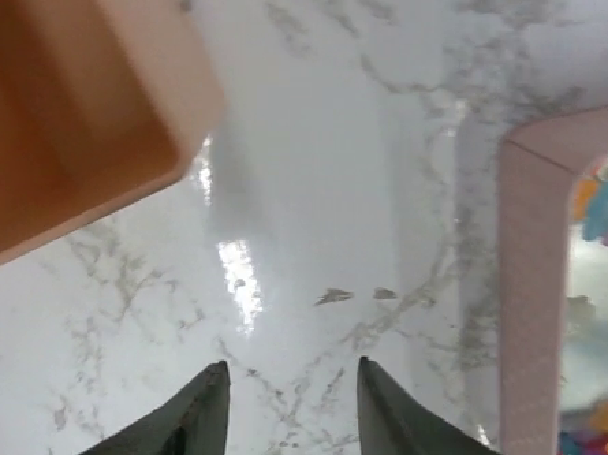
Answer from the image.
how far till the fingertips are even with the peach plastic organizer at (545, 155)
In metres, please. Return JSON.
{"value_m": 0.056}
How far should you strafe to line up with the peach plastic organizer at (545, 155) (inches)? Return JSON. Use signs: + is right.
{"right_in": 3.0}
